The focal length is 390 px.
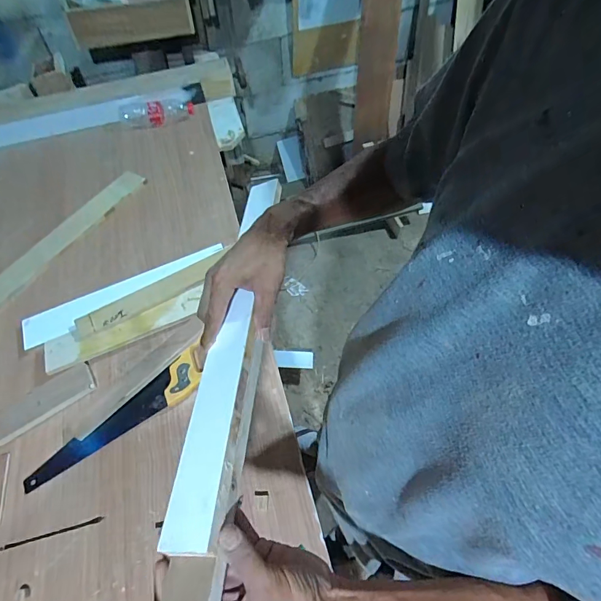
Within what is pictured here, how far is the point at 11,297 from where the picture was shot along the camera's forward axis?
0.84m

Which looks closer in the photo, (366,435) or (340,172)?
(366,435)

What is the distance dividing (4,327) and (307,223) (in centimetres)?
77.1

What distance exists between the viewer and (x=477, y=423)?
0.24 meters

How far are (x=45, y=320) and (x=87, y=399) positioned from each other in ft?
0.69

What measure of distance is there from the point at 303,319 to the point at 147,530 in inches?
45.49

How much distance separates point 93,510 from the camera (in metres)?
0.61

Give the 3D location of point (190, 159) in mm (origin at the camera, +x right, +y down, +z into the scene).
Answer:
(-319, -403, 1115)

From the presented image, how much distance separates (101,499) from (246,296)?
1.519ft

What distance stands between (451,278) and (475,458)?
11.2 centimetres

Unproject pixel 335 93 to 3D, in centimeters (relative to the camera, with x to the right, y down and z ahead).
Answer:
(16.4, -97.7, 187.8)

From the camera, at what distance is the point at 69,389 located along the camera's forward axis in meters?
0.71

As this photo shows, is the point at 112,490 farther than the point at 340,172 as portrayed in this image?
Yes

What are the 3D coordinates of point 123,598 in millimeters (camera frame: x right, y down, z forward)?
(-260, 437, 538)

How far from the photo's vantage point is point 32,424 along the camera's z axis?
0.68 meters

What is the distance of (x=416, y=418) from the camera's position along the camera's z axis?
300 mm

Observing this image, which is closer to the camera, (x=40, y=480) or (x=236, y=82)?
(x=40, y=480)

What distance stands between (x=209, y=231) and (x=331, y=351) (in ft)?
2.58

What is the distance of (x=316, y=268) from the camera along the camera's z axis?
180.3 centimetres

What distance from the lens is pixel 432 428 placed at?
28.1cm

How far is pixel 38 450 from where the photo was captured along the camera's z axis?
2.162 ft

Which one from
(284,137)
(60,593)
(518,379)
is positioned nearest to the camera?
(518,379)

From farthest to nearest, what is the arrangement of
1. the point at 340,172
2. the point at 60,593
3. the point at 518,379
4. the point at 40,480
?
1. the point at 40,480
2. the point at 60,593
3. the point at 340,172
4. the point at 518,379
